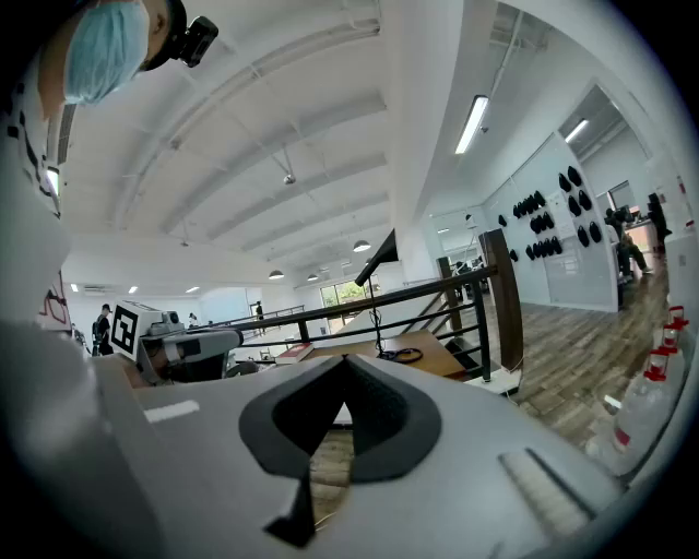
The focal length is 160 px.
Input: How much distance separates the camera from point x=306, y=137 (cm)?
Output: 213.8 cm
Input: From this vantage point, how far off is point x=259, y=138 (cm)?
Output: 200.6 cm
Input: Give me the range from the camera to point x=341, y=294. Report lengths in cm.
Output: 658.7 cm
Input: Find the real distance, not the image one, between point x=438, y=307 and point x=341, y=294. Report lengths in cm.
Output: 449.4 cm
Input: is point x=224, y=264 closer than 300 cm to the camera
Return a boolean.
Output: false
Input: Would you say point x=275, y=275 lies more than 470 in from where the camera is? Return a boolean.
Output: false
